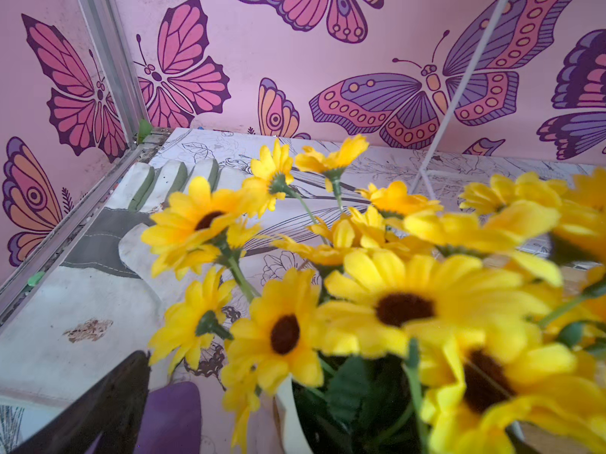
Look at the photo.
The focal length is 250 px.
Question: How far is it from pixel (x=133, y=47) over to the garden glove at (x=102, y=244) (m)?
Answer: 0.318 m

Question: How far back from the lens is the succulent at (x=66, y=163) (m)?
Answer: can't see any succulent

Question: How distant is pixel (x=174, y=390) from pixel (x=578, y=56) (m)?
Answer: 0.578 m

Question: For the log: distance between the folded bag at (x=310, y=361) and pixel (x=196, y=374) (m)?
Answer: no folded bag visible

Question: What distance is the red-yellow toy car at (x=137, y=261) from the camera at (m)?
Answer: red-yellow toy car not visible

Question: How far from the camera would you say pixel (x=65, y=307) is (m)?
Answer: 0.183 m

